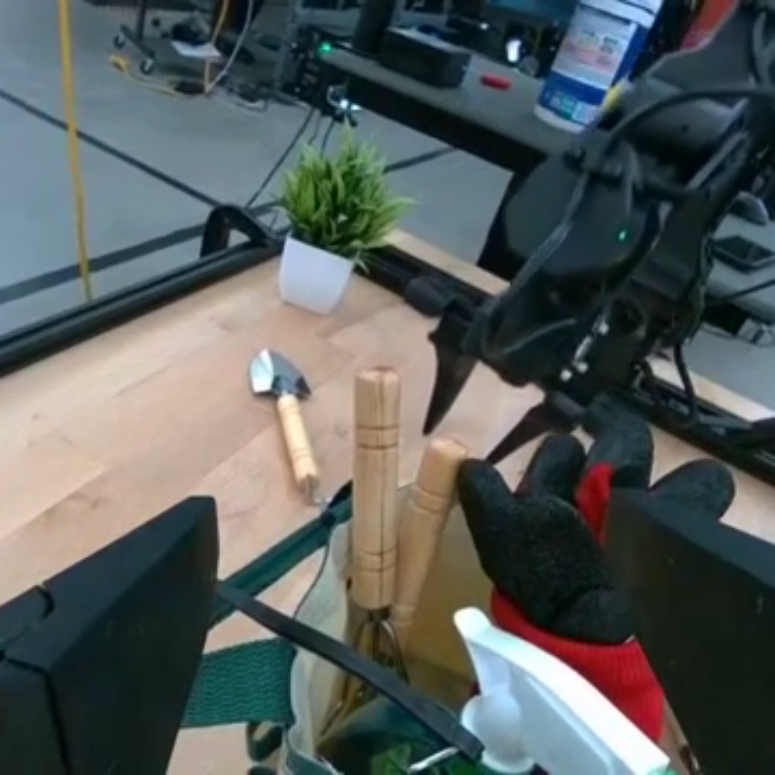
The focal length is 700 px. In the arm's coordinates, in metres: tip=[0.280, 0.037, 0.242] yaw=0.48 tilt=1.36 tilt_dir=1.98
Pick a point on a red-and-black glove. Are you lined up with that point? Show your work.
Red-and-black glove: pixel (573, 537)
Where the gripper would land if it went straight down: below the image
Gap right in the image ≈ 0.100 m
Gap up in the image ≈ 0.100 m
Image right, in the arm's axes = (cos(yaw), sin(yaw)) = (cos(0.48), sin(0.48)) = (0.887, 0.462)
Image up, in the arm's axes = (-sin(yaw), cos(yaw)) = (-0.462, 0.887)
Move = gap right * image right + gap up * image up = 0.100 * (0.887, 0.462) + 0.100 * (-0.462, 0.887) = (0.042, 0.135) m
New position = tip + move = (0.280, 0.037) + (0.042, 0.135) = (0.322, 0.172) m
Distance to move = sqrt(0.042^2 + 0.135^2) = 0.141 m
Lined up (within 0.02 m)? 0.141 >= 0.02, so no
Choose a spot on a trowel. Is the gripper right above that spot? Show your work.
Trowel: pixel (283, 414)
Where the gripper would land if it went straight down: below the image
Gap right in the image ≈ 0.015 m
Gap up in the image ≈ 0.352 m
Image right, in the arm's axes = (cos(yaw), sin(yaw)) = (cos(0.48), sin(0.48)) = (0.887, 0.462)
Image up, in the arm's axes = (-sin(yaw), cos(yaw)) = (-0.462, 0.887)
Move = gap right * image right + gap up * image up = 0.015 * (0.887, 0.462) + 0.352 * (-0.462, 0.887) = (-0.149, 0.319) m
New position = tip + move = (0.280, 0.037) + (-0.149, 0.319) = (0.131, 0.356) m
Distance to move = sqrt((-0.149)^2 + 0.319^2) = 0.352 m
Lined up (within 0.02 m)? 0.352 >= 0.02, so no
